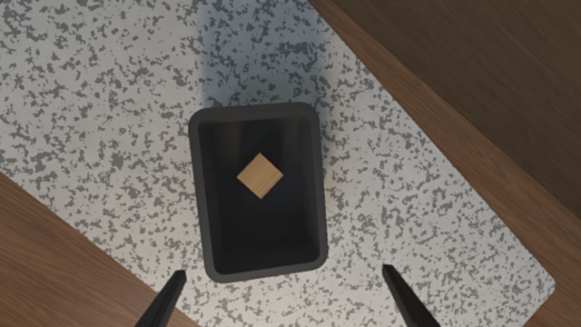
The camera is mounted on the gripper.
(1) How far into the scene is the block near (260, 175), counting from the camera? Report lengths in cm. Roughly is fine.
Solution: It's about 23 centimetres away.
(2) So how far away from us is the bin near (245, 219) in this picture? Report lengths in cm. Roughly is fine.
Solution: Estimated at 27 centimetres.
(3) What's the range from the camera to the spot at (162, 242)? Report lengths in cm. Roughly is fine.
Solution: 26 centimetres, roughly.
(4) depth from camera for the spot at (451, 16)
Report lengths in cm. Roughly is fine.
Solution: Close to 96 centimetres.
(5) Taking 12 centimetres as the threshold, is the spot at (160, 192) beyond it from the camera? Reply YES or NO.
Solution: YES
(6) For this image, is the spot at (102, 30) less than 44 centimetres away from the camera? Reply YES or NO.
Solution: YES
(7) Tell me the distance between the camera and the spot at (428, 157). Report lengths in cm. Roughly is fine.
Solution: 29 centimetres or so.
